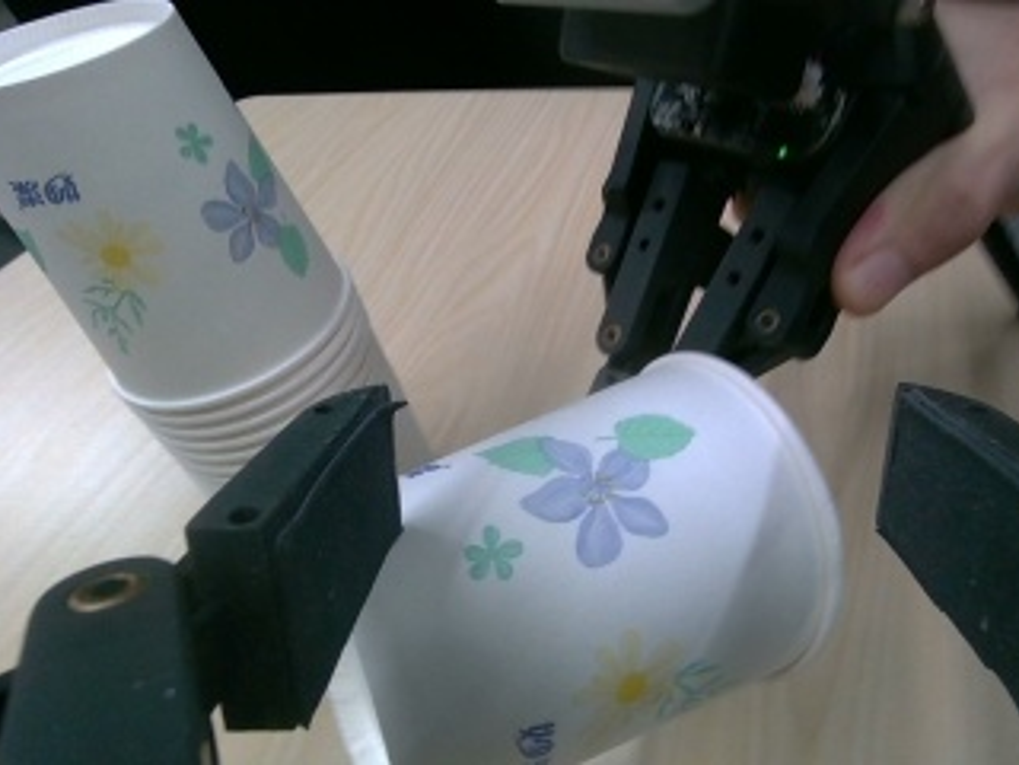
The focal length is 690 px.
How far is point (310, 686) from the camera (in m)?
0.068
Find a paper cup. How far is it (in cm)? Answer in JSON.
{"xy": [84, 109], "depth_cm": 13.8}
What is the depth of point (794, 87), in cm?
13.0
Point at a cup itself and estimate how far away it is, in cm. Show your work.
Pixel: (609, 581)
Edges: (366, 674), (817, 471)
Size in pixels = √((817 − 366)² + (674 − 471)²) = 495 px
Physical size ≈ 7.1 cm
Depth = focal length × physical size ÷ size in pixels = 690 × 7.1 ÷ 495 = 9.9 cm
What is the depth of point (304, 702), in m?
0.068
